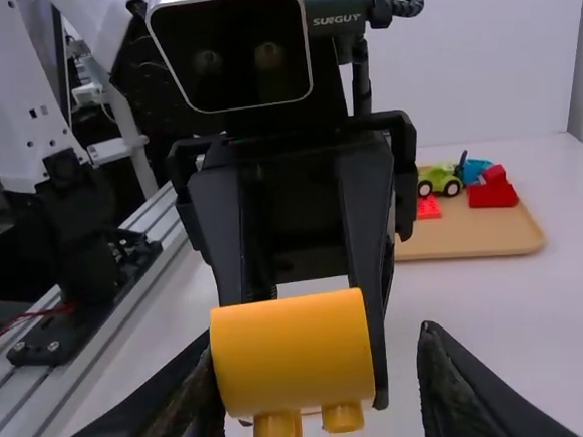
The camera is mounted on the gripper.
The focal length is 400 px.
How far off is the yellow block at (291, 354) from whoever took this picture? Report lengths in centimeters. Answer: 8.1
Determine whether the yellow block at (291, 354) is narrower than 1 cm. Answer: nope
